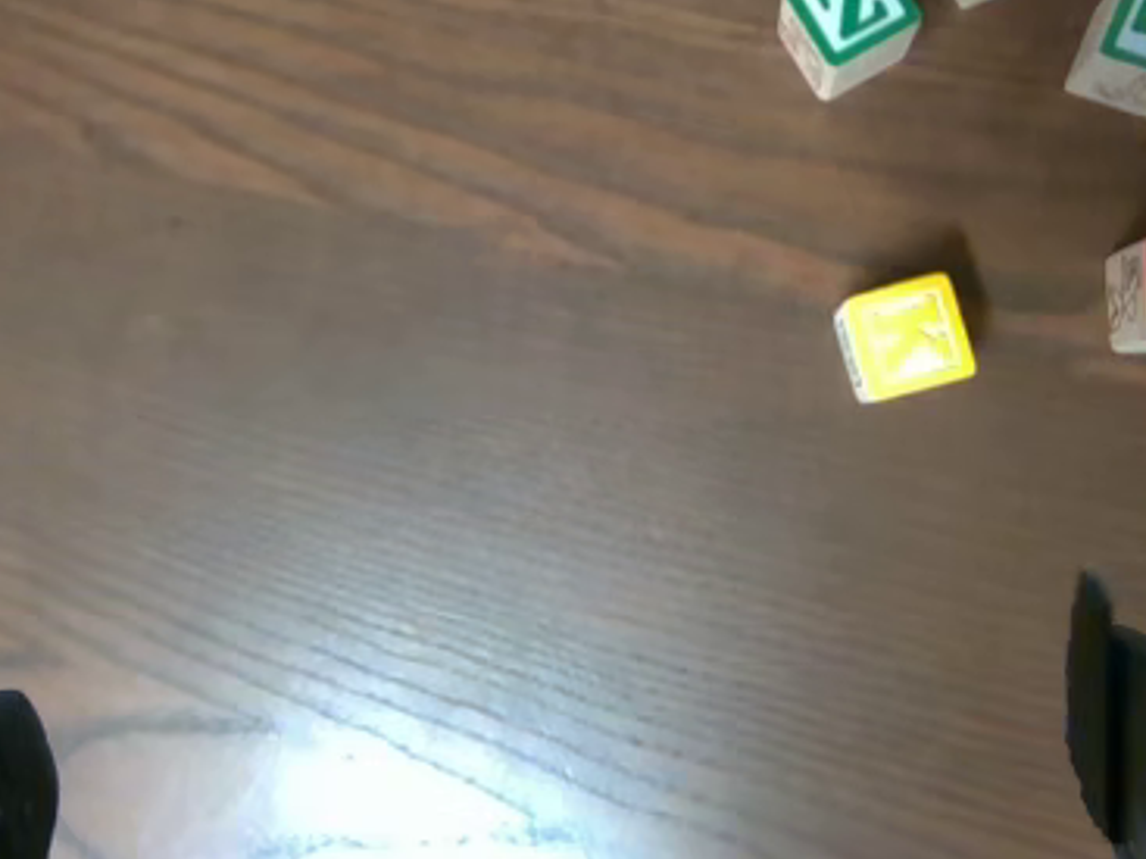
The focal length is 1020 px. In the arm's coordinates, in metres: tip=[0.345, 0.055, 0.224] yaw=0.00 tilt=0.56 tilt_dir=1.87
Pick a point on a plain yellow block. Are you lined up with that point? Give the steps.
Plain yellow block: pixel (903, 335)
Where the gripper would land: (661, 559)
Error right in the image ≈ 0.070 m
Error up in the image ≈ 0.067 m
Image right, in the arm's axes = (cos(yaw), sin(yaw)) = (cos(0.00), sin(0.00)) = (1.000, 0.000)
Image up, in the arm's axes = (-sin(yaw), cos(yaw)) = (0.000, 1.000)
Move = error right · image right + error up · image up = 0.070 · (1.000, 0.000) + 0.067 · (0.000, 1.000) = (0.070, 0.067) m
Goal = tip + move = (0.345, 0.055) + (0.070, 0.067) = (0.415, 0.122) m
Length of the move = √(0.070² + 0.067²) = 0.097 m
Lined up (within 0.02 m)? 0.097 ≥ 0.02, so no
